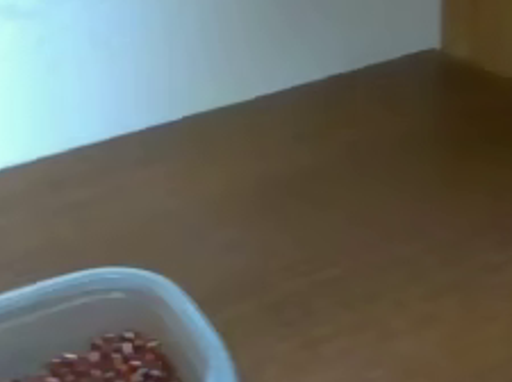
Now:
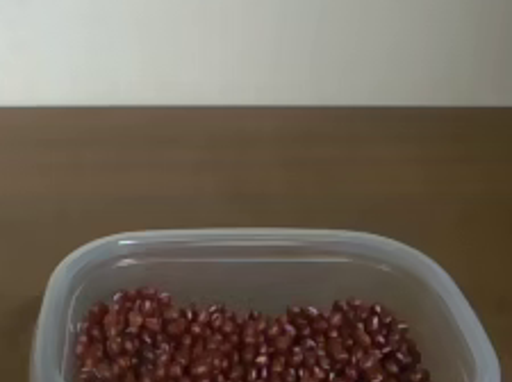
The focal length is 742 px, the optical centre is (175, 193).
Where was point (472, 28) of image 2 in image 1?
[177, 43]
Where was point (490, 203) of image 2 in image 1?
[230, 197]
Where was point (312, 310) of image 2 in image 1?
[71, 356]
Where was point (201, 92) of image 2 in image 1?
out of view
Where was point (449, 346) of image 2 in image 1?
[188, 349]
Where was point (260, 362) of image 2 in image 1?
out of view
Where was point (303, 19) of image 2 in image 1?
[20, 75]
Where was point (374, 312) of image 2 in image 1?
[126, 339]
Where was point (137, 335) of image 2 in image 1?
out of view
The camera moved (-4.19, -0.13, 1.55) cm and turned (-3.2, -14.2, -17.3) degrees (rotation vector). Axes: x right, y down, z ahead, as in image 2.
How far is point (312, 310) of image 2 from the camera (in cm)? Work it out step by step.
Match in image 1: (71, 356)
Lens distortion: small
Corrected for the turn = (71, 356) rotated by (3.2, 14.2, 17.3) degrees = (216, 302)
Shift in x = 216 - 312 = -96 px
Pixels from centre = 216 - 175 = 41 px
Depth = (focal length · move right - pixels from centre · move ahead) / shift = (742 · (-4.19) - 41 · 1.55) / (-96) = (-3108.98 - 63.55) / (-96) = -3172.53 / (-96) = 33.0 cm
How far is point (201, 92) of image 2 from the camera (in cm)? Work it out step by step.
Match in image 1: out of view, so can't triangulate
Estimated depth ≈ 62.8 cm
